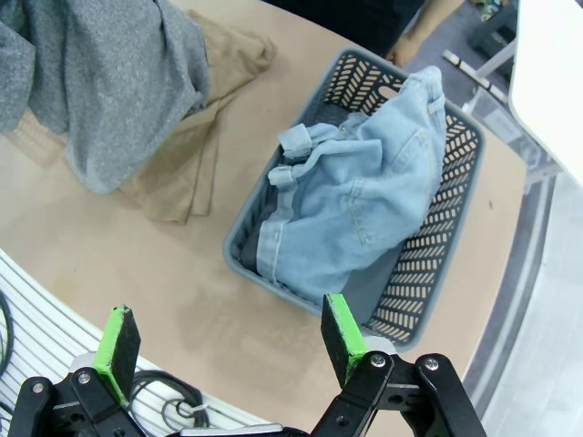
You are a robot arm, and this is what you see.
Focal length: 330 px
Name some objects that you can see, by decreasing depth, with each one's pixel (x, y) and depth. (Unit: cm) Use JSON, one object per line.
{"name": "tan cloth garment", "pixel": [176, 184], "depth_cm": 41.8}
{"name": "tan cloth garment", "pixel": [42, 146], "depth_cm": 40.8}
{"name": "gray plastic basket", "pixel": [395, 299], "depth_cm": 40.1}
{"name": "light blue denim jacket", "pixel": [350, 193], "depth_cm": 32.0}

